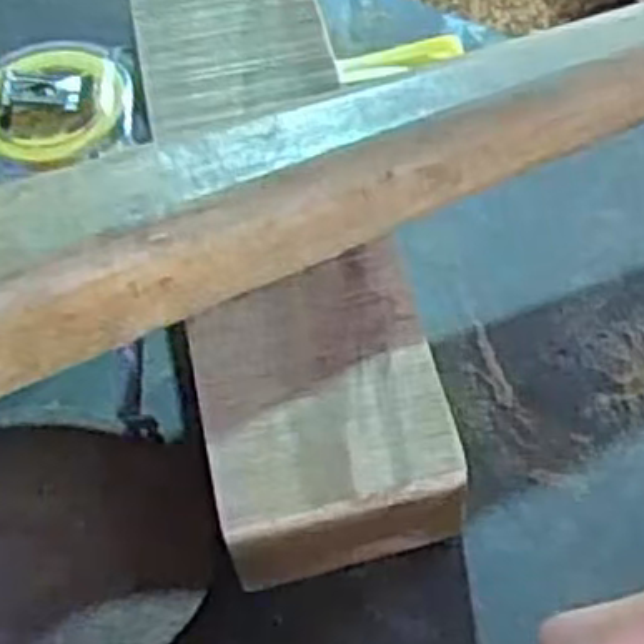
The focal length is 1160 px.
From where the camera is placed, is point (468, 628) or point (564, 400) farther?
point (564, 400)

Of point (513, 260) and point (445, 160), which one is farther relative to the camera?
point (513, 260)

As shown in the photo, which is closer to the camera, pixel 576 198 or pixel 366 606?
pixel 366 606

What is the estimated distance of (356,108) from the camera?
32.4 cm

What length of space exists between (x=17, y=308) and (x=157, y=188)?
0.156 ft

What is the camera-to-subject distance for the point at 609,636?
0.257 metres

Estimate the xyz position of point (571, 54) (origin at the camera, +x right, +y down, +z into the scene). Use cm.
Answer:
(7.4, -7.9, 34.0)

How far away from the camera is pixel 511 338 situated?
375mm

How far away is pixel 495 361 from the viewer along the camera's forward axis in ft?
1.210

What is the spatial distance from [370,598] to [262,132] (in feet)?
0.437

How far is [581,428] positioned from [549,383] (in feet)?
0.061

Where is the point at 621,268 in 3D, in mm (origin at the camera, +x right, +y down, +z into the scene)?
(101, -18, 387)

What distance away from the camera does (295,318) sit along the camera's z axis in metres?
0.336

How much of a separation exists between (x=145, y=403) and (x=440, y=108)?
12.9 cm

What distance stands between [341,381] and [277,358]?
0.067 ft

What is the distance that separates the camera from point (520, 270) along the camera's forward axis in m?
0.389

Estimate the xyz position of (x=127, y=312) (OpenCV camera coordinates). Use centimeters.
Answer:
(-5.2, -0.3, 31.7)

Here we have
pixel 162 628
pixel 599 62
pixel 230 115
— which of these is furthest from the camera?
pixel 230 115

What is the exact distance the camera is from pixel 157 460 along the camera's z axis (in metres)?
0.351

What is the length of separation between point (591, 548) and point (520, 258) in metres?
0.108

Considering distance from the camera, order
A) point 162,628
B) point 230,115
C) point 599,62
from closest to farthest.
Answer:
point 162,628, point 599,62, point 230,115

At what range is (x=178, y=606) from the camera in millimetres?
311

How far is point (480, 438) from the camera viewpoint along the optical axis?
35.2cm
